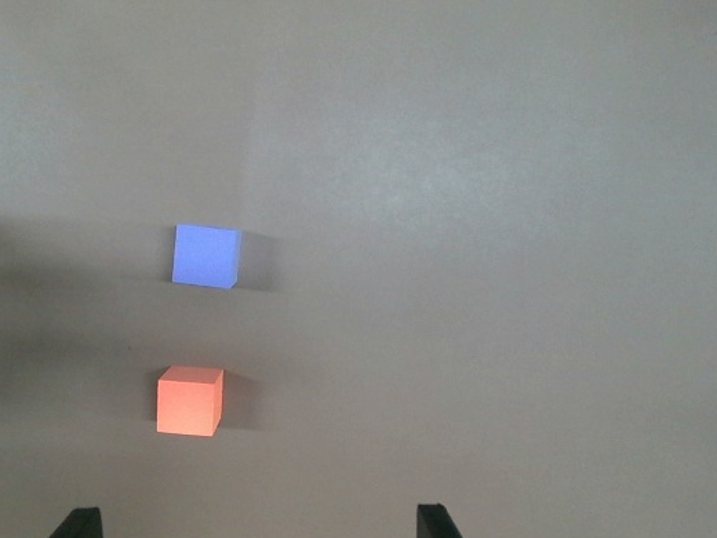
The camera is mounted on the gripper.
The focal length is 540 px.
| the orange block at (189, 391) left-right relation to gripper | left |
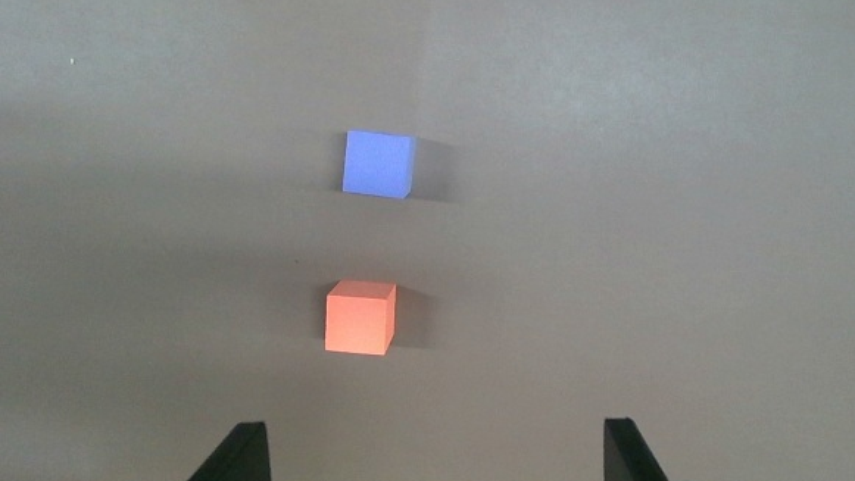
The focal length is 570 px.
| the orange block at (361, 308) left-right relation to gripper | left |
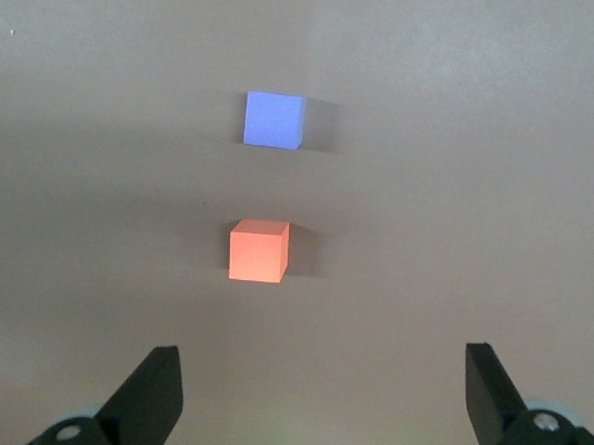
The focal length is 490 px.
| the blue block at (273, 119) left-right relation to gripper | left |
